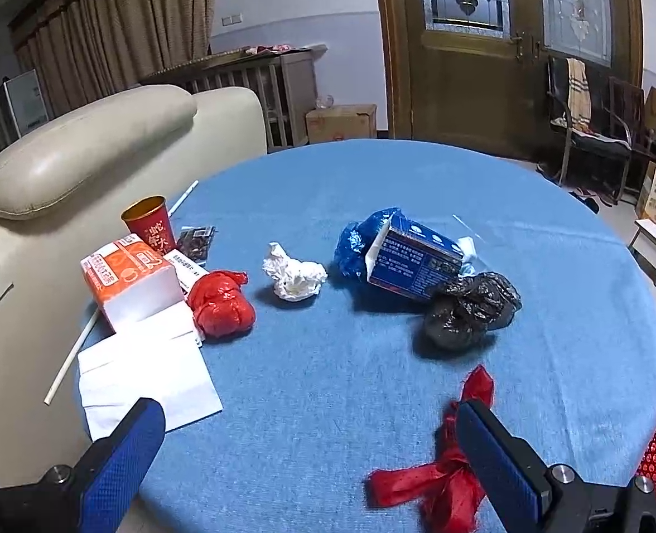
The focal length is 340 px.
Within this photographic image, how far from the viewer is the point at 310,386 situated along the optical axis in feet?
0.922

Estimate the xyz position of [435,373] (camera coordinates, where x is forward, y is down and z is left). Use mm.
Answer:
(279, 91, -95)

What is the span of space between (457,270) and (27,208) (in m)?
0.551

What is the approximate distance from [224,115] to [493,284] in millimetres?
792

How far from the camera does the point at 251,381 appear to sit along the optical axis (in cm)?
28.9

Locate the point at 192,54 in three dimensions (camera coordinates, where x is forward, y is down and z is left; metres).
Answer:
(2.394, -1.875, 1.125)

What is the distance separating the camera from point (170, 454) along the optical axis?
0.228 metres

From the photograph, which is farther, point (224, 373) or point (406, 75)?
point (406, 75)

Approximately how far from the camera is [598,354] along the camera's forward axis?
267 millimetres

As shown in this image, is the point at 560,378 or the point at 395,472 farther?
the point at 560,378

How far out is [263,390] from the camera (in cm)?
28.0

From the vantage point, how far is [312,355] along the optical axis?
0.307m

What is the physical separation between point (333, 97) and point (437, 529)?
109.99 inches

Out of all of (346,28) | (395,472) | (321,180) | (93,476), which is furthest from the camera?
(346,28)

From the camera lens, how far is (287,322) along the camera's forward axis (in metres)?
0.345

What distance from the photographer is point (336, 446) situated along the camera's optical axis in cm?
23.3

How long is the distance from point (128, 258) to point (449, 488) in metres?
0.376

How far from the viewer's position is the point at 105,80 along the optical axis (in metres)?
2.545

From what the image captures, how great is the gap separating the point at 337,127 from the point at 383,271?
2125 mm

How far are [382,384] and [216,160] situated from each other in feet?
2.369

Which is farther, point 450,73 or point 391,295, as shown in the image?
point 450,73

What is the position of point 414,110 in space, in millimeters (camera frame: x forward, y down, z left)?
(2479, -1258, -697)

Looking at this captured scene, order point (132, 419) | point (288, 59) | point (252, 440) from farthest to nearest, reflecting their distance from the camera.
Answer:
1. point (288, 59)
2. point (252, 440)
3. point (132, 419)
